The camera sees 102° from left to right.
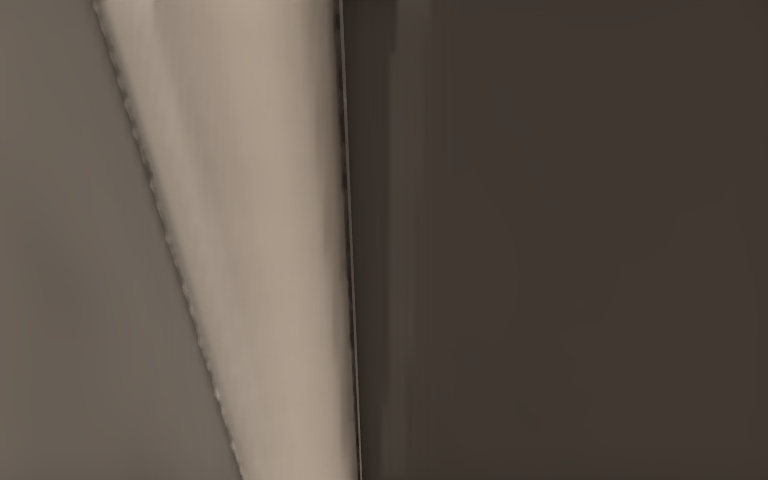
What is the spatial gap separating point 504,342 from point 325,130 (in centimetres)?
14.7

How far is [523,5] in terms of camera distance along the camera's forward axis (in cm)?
8.2

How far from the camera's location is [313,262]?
0.21 metres

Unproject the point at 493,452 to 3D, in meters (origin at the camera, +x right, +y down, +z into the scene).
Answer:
(0.047, 0.091, 0.133)

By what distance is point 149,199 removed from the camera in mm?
129

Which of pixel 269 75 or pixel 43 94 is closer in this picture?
pixel 43 94

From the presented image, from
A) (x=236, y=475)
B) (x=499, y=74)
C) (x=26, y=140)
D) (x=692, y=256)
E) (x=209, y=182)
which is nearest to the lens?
(x=26, y=140)

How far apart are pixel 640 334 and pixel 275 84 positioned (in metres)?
0.18

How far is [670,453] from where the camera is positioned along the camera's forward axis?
0.08 metres

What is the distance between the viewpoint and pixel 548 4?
77mm

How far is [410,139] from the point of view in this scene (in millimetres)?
134

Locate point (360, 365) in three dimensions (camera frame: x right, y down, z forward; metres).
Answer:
(-0.019, 0.101, 0.251)

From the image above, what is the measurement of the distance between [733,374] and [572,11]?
86 millimetres

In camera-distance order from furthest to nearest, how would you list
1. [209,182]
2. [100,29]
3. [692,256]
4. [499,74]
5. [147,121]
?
[209,182] > [147,121] > [100,29] > [499,74] > [692,256]

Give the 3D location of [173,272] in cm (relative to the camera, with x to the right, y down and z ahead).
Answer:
(-9.9, 1.5, 14.6)

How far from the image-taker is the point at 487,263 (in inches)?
4.43

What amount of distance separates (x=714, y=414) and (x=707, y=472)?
0.61 inches

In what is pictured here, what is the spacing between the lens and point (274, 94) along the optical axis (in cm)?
16.3

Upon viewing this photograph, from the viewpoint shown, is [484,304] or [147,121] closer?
[484,304]

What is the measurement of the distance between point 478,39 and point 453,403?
151 millimetres

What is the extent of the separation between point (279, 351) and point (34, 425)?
0.21 metres

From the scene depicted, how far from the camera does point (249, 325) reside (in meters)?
0.20

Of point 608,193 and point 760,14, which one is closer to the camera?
point 760,14
